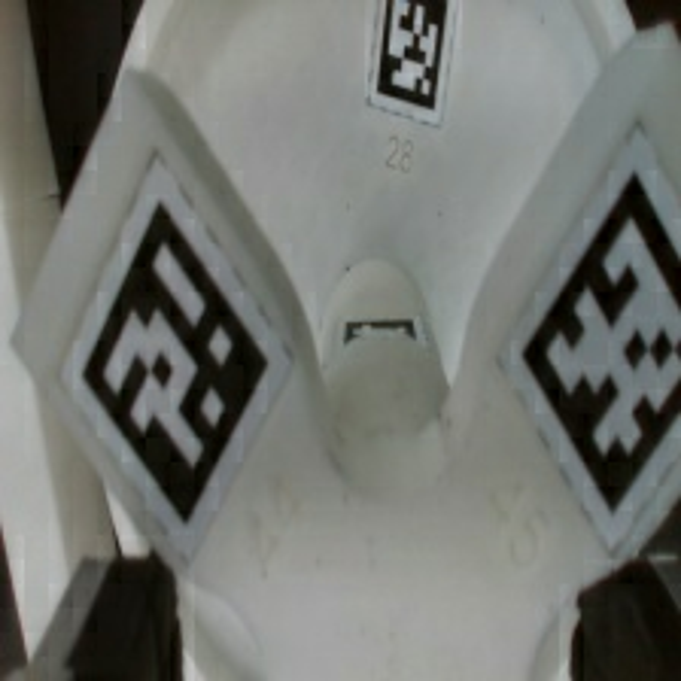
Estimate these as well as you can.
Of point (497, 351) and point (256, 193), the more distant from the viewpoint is point (256, 193).
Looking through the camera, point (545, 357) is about 6.8 cm away.
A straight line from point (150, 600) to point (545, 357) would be 6.1 cm long.
